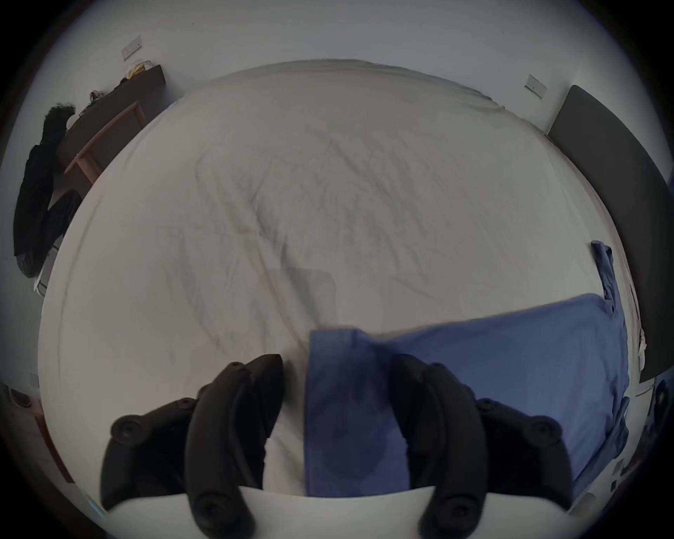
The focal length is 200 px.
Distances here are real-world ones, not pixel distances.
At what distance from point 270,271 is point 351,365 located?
3.33 inches

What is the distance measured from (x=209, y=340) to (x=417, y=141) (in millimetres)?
314

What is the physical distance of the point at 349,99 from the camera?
27.9 cm

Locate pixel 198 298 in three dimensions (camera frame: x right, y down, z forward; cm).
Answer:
(-10.4, 2.1, 12.6)

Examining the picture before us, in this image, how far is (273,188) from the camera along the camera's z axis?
171 millimetres

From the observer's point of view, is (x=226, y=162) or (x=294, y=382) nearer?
(x=294, y=382)

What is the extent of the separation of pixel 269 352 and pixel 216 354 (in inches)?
1.53

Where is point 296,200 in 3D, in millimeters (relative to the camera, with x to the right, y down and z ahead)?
(-36, -61, 164)

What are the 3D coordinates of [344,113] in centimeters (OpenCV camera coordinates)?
(1.2, -24.4, 24.7)

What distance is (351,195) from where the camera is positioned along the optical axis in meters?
0.17

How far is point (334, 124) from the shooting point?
0.23 meters

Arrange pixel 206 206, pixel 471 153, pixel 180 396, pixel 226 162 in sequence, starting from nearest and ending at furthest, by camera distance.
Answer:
pixel 180 396, pixel 206 206, pixel 226 162, pixel 471 153

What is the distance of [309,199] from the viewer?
165mm

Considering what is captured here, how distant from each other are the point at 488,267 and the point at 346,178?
0.15 m

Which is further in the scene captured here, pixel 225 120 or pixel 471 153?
pixel 225 120

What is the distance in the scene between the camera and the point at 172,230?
0.15 m

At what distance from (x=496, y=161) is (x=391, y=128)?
18.7 centimetres

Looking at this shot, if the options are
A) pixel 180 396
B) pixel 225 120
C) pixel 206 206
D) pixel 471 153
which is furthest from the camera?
pixel 225 120

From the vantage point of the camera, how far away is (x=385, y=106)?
0.27 metres

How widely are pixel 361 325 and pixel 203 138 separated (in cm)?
35.2

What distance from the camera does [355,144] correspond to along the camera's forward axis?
205 mm

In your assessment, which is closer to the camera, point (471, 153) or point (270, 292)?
point (270, 292)

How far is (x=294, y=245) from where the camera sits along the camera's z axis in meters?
0.15
